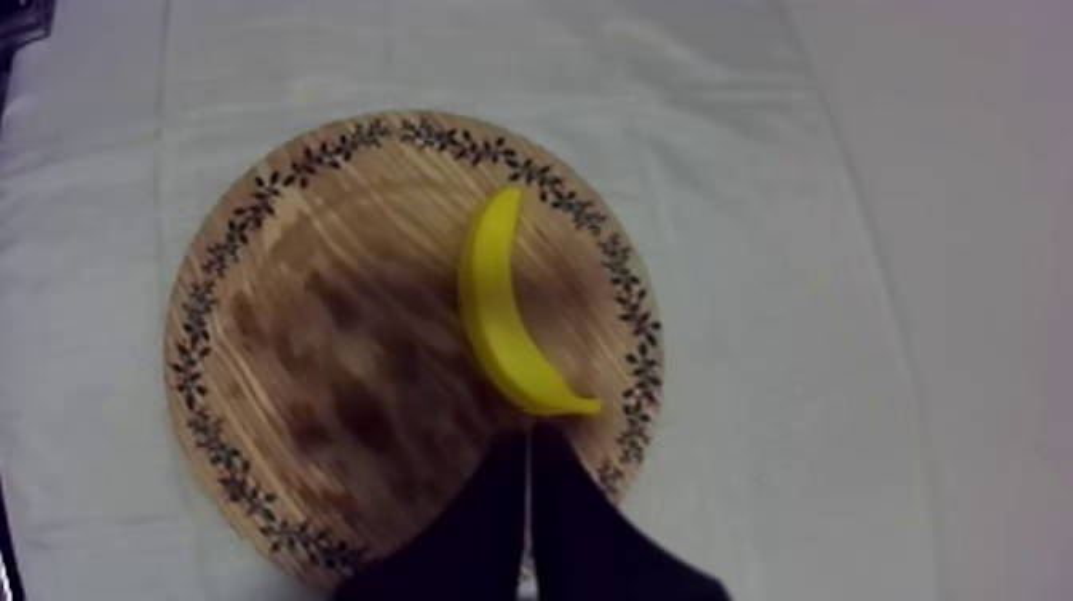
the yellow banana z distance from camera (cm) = 34.2
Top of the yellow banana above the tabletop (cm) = 2.8
